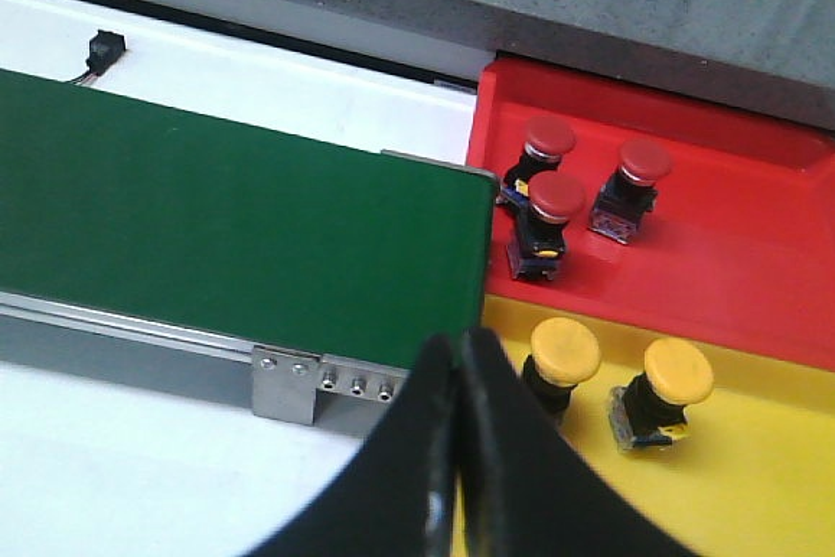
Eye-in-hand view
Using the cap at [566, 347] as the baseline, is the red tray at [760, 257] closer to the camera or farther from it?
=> farther
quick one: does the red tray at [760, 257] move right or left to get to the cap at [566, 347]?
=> left
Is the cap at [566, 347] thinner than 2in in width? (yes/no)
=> yes
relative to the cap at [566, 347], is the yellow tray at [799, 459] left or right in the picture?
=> right
